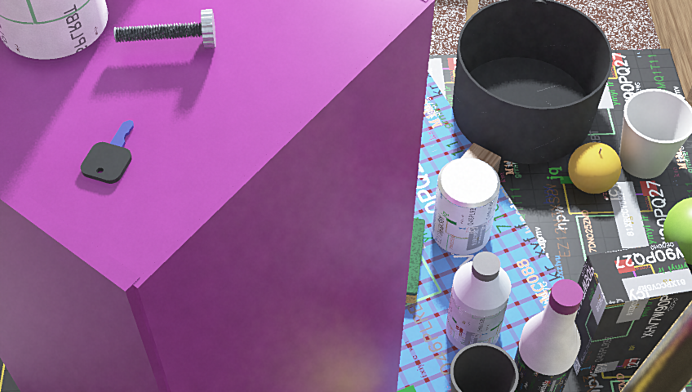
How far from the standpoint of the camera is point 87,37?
0.628m

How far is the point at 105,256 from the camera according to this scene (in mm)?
548

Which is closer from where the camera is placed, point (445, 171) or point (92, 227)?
point (92, 227)

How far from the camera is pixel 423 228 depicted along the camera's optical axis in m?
1.261

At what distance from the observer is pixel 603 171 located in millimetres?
1278

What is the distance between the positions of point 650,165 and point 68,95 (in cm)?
89.1

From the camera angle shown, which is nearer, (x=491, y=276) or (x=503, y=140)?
(x=491, y=276)

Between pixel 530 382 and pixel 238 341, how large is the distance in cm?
47.6

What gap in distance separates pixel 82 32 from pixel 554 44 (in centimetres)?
92.9

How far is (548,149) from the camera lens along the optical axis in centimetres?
133.0

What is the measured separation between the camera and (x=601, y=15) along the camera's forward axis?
2.839 meters

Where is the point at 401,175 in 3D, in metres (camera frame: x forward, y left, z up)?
(0.787, -0.043, 0.016)

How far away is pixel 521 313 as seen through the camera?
4.003 ft

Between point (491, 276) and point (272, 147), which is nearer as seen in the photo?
point (272, 147)

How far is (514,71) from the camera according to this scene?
56.90 inches

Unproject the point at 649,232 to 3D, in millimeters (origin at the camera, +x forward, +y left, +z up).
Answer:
(1289, -385, -46)

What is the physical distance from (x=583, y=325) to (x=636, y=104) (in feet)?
1.136
